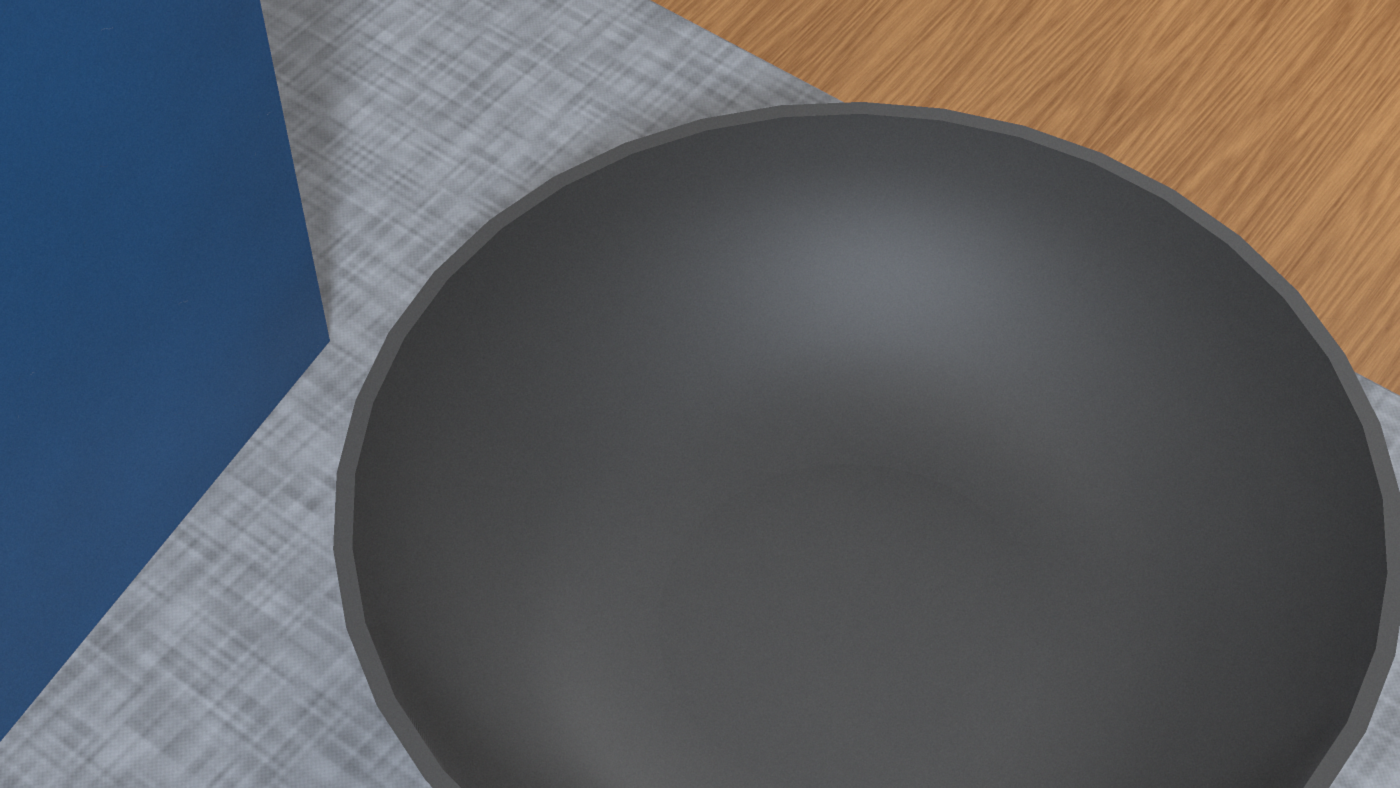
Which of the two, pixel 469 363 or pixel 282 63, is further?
pixel 282 63

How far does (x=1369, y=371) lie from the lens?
62.31 inches

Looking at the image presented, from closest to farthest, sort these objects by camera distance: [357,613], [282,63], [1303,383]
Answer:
[357,613], [1303,383], [282,63]

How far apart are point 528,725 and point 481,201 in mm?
129

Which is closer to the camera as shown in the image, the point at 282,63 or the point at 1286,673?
the point at 1286,673

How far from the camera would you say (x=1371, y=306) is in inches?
63.64

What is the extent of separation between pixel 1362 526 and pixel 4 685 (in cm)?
22.5

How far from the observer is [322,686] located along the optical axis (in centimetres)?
41.2

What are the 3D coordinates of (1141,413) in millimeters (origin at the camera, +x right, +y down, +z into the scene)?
(79, 3, 427)

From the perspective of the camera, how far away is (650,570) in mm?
421

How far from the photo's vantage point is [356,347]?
457 mm

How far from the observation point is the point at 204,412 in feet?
1.39

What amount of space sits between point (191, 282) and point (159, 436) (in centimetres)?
2.9

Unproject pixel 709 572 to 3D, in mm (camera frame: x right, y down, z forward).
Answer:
(2, 31, 421)

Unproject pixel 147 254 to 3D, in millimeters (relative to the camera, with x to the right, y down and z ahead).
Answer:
(-90, -23, 387)

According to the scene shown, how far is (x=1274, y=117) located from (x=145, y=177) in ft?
4.75

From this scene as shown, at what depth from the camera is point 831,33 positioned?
177.8cm

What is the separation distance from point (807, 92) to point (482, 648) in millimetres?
157

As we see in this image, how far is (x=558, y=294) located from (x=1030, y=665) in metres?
0.11

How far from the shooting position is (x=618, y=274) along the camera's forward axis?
1.423 ft

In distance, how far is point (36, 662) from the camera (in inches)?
15.99

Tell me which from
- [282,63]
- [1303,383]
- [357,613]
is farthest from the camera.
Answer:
[282,63]

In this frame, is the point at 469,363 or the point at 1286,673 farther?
the point at 469,363
